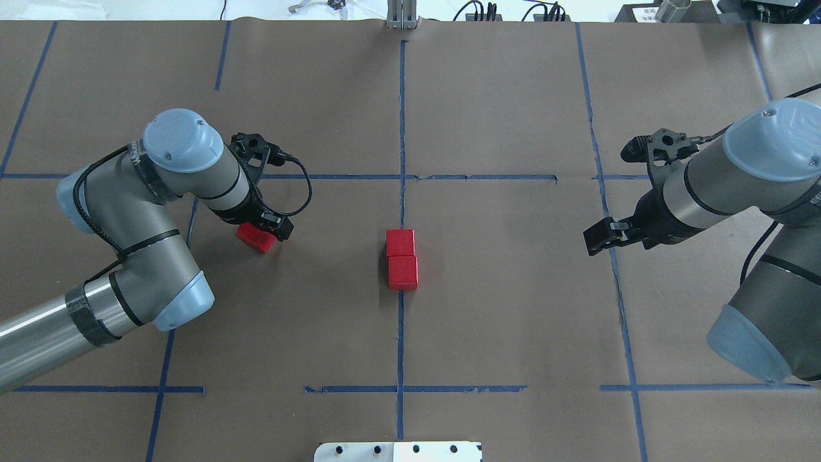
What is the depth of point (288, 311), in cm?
79.9
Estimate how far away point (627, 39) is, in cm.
102.6
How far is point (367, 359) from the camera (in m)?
0.771
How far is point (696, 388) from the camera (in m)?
0.763
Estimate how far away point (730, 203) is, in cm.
45.5
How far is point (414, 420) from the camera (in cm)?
73.8
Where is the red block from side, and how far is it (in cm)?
(403, 270), 77.9 cm
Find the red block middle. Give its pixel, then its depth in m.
(399, 241), 0.794 m
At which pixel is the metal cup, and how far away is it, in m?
(669, 11), 1.078 m
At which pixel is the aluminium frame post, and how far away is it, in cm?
(401, 14), 99.2 cm
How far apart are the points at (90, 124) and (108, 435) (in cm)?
61.5
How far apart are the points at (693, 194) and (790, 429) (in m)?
0.553
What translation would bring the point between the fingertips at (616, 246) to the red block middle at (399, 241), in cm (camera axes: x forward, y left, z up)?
10.4, 33.7, 0.4
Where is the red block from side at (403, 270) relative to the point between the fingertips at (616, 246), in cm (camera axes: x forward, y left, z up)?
8.8, 33.1, -4.5
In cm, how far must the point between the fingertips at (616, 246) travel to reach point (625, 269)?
16.5
